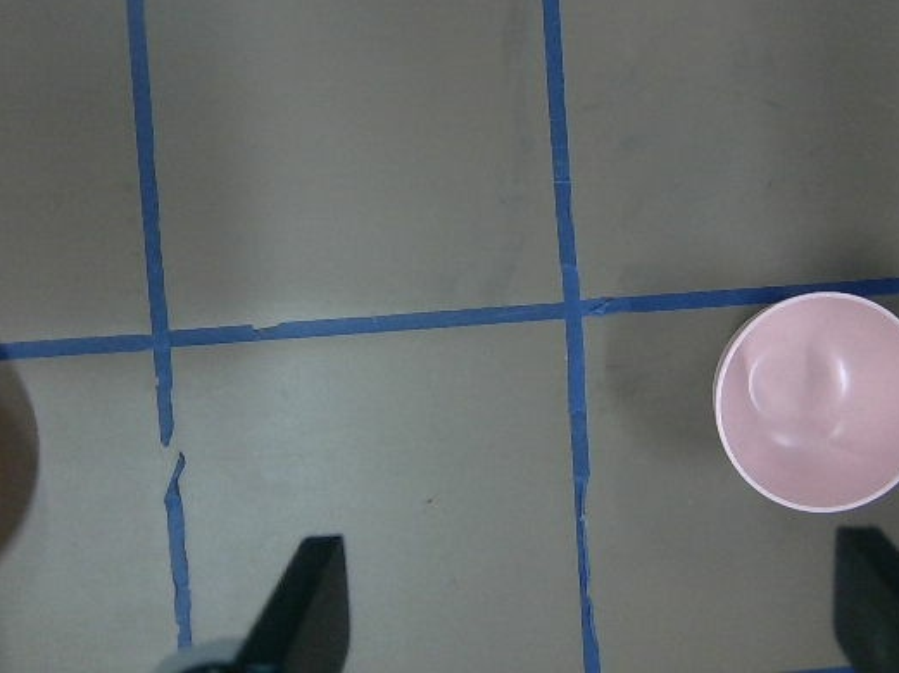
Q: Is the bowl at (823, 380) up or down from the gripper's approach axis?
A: down
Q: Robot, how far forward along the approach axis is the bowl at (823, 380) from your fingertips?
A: about 31.4 centimetres
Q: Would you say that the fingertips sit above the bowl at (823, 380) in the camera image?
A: no
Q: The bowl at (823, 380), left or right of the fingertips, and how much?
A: right: 16.2 centimetres
